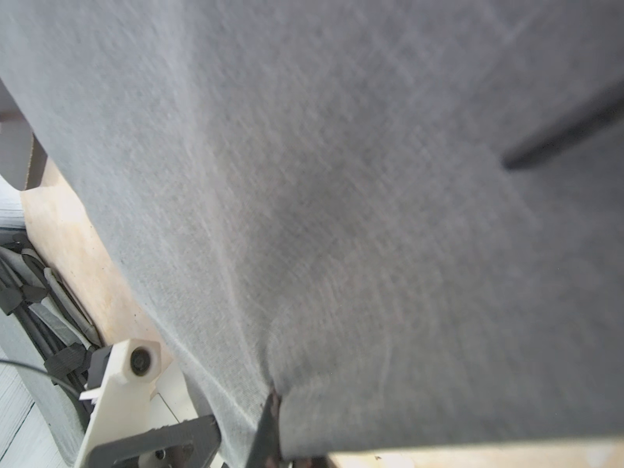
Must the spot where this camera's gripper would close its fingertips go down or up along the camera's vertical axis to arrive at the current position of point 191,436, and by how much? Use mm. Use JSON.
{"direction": "down", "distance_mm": 58}

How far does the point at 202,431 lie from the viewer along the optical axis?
0.150m

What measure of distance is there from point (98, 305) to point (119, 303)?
0.227ft

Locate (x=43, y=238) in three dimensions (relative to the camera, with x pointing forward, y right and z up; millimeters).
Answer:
(393, -443, -7)

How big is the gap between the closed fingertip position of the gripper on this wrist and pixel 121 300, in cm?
33.2

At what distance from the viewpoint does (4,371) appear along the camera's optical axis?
495 mm

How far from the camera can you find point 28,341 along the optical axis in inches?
14.41

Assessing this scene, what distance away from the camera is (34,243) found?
0.420 m

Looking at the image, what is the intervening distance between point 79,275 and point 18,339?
0.182 meters

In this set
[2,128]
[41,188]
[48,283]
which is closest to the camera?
[2,128]

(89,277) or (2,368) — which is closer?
(89,277)

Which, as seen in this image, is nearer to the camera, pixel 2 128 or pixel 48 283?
pixel 2 128

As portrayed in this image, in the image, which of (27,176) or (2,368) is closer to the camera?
(27,176)

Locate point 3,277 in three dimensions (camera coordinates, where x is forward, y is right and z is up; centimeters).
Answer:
(37.1, -49.2, -6.4)

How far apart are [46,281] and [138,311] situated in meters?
0.245

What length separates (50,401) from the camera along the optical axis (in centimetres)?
40.8

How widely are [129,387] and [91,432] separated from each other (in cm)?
3.1

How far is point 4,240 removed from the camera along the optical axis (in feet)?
1.373

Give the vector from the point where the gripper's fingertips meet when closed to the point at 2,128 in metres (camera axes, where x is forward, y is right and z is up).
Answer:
(0.187, -0.355, 0.170)

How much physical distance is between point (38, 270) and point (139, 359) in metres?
0.401

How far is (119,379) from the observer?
164 millimetres

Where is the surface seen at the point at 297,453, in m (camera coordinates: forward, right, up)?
(0.070, -0.004, -0.057)

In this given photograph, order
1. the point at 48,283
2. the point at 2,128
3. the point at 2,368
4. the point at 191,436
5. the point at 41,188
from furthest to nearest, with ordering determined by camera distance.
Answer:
the point at 2,368, the point at 48,283, the point at 41,188, the point at 2,128, the point at 191,436

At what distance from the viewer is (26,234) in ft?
1.425

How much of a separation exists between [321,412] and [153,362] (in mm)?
163

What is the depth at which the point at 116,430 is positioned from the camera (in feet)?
0.491
